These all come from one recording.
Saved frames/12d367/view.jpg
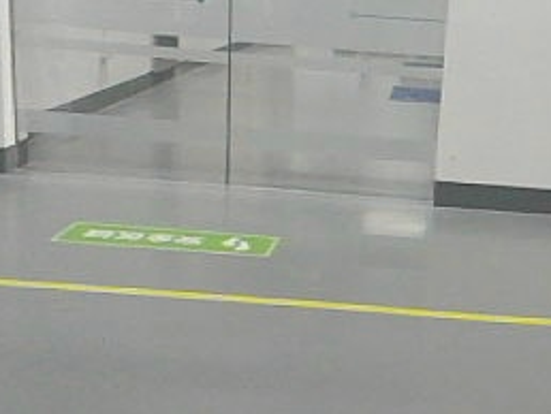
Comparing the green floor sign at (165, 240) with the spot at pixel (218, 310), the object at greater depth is the green floor sign at (165, 240).
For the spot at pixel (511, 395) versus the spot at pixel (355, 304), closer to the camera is the spot at pixel (511, 395).
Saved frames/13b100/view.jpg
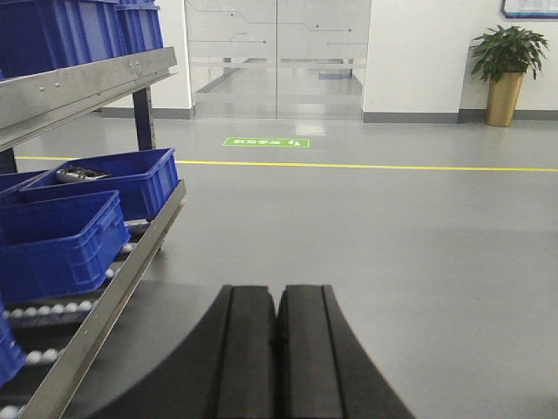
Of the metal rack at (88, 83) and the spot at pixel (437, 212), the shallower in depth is the metal rack at (88, 83).
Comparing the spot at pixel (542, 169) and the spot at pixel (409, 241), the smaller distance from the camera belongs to the spot at pixel (409, 241).
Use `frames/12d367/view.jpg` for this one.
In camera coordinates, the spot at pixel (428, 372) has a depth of 270 cm.
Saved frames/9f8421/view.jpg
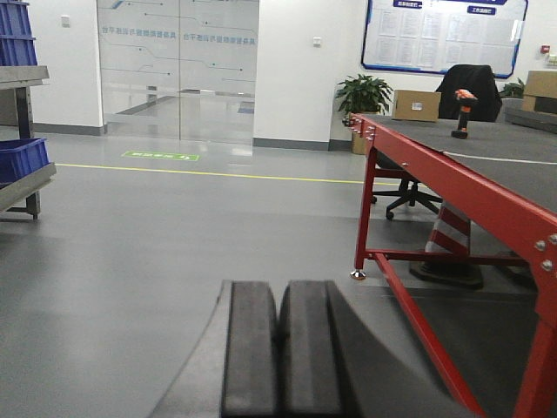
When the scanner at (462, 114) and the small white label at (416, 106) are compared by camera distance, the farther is the small white label.
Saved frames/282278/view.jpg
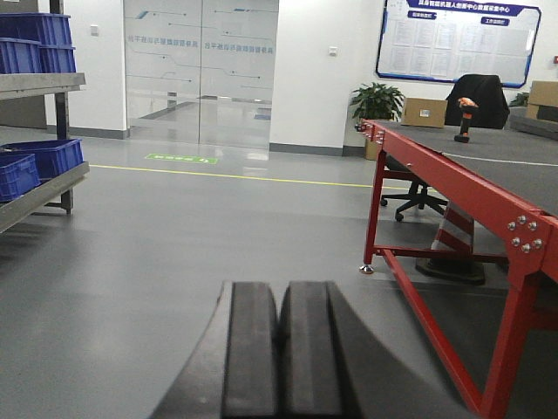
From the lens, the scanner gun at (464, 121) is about 192 cm away.
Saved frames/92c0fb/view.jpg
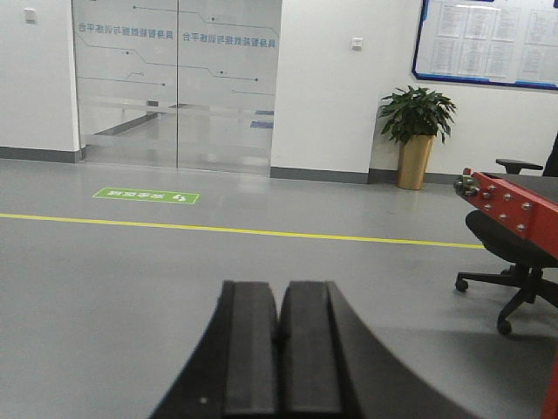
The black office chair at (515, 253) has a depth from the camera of 181 cm.
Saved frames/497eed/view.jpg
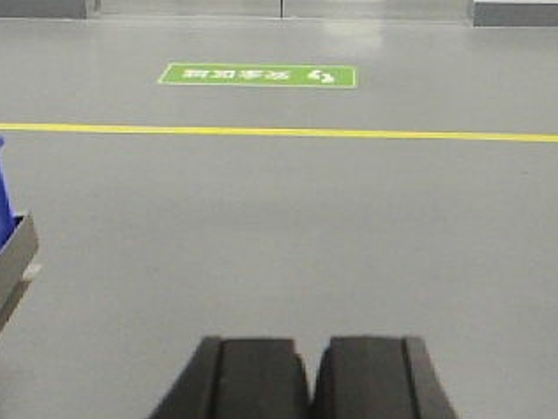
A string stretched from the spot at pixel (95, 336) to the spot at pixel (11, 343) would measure 17 cm.
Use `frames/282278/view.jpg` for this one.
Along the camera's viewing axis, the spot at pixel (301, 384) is 8 cm out.
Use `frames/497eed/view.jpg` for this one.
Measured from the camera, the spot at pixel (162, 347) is 176 cm away.
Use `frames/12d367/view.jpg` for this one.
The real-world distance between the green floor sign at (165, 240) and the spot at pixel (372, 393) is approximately 152 cm.
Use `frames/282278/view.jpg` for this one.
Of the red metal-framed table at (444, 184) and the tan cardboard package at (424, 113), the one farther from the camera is the tan cardboard package.
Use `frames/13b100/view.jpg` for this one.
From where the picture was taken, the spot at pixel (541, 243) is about 208 cm away.
